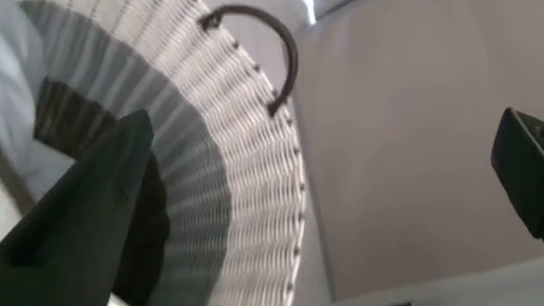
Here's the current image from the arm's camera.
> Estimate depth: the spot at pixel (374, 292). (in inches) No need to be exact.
Somewhere near 43 in.
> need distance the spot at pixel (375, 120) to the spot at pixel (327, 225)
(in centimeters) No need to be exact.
About 30 cm, straight-line.
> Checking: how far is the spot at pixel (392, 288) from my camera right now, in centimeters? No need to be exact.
106 cm.
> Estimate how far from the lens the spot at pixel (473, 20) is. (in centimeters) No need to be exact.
Estimated at 106 cm.
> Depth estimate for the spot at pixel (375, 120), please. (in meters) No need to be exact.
It's about 1.18 m away.
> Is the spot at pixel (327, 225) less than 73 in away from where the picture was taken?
yes
